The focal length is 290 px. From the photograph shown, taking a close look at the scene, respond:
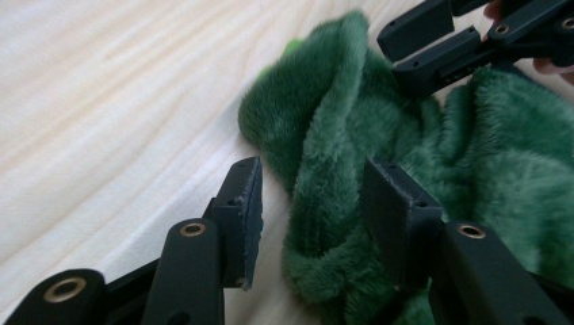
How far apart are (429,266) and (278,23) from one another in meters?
0.182

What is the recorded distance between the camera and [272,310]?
0.398ft

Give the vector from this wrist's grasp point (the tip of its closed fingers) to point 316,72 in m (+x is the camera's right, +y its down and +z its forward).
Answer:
(0.002, -0.042, 0.000)

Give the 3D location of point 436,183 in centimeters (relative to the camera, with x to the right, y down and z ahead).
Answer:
(5.9, 0.8, 11.5)

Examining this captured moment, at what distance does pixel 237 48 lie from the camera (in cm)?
18.4

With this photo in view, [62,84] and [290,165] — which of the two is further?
[62,84]

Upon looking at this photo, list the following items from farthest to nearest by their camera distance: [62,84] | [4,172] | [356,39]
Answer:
[62,84], [4,172], [356,39]

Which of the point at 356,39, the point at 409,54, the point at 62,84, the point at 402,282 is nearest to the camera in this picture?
the point at 402,282

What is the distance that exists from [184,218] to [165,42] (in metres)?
0.111

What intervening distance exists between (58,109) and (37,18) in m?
0.068

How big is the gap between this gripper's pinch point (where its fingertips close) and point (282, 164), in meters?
0.022

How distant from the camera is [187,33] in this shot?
183 mm

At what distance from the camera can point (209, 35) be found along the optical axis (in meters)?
0.185

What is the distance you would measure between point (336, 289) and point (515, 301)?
53mm

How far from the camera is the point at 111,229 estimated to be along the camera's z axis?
0.408 feet

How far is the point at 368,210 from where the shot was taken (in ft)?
0.306

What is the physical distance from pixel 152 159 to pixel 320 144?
87mm

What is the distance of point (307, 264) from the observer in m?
0.099

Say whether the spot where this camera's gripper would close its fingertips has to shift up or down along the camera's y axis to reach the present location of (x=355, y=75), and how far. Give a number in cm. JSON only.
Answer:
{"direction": "up", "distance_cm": 3.9}

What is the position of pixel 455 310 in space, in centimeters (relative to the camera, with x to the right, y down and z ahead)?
(3.6, 3.1, 6.2)

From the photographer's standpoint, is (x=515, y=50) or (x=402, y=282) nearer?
(x=402, y=282)

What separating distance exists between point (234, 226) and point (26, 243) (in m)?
0.102

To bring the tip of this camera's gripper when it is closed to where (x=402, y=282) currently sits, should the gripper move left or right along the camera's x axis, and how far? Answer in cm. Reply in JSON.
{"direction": "right", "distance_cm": 1.9}

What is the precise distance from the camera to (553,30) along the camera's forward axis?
0.396 feet

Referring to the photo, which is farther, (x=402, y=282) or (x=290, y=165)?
(x=290, y=165)

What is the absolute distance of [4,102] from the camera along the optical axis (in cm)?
14.2

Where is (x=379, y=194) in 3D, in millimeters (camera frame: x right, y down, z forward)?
(27, 9, 87)
